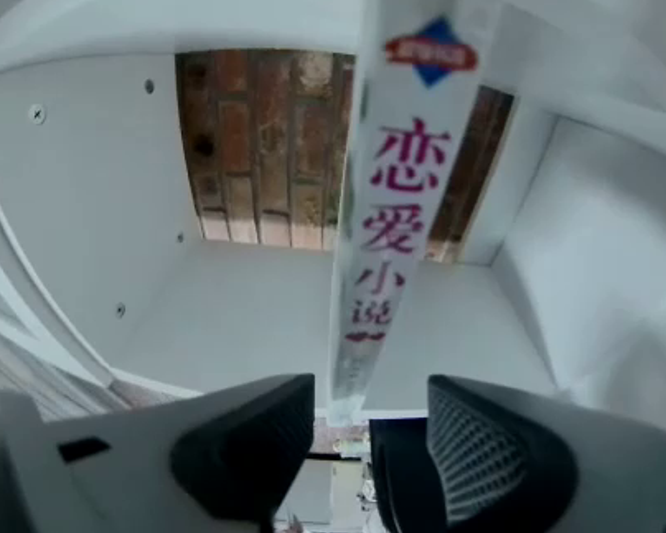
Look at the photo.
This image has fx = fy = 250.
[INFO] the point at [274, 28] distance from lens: 11cm
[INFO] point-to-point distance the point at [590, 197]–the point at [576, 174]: 4cm
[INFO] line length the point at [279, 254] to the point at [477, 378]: 29cm
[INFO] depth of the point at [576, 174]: 19cm
